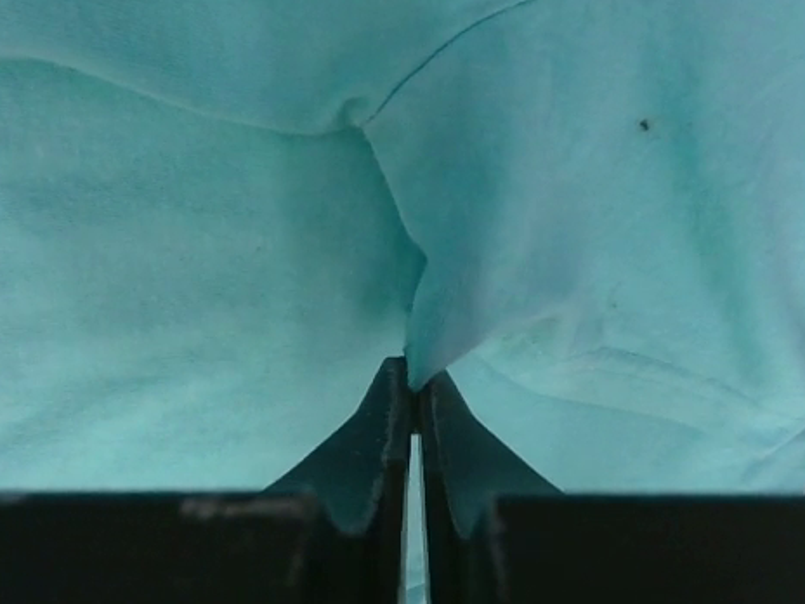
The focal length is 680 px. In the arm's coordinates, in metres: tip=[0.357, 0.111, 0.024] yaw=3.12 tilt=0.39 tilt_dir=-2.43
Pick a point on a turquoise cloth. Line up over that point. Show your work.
Turquoise cloth: pixel (597, 137)
Spot straight below the gripper: (395, 335)
Error right in the picture ~ 0.043 m
Error up in the picture ~ 0.047 m
Picture right, in the arm's axes = (cos(yaw), sin(yaw)) = (cos(3.12), sin(3.12)) = (-1.000, 0.022)
Picture up, in the arm's axes = (-sin(yaw), cos(yaw)) = (-0.022, -1.000)
Move = error right * picture right + error up * picture up = 0.043 * (-1.000, 0.022) + 0.047 * (-0.022, -1.000) = (-0.044, -0.046) m
Target = tip + move = (0.357, 0.111) + (-0.044, -0.046) = (0.313, 0.065) m
Length of the move = sqrt((-0.044)**2 + (-0.046)**2) = 0.064 m
Lined up already (within 0.02 m)? 0.064 >= 0.02, so no
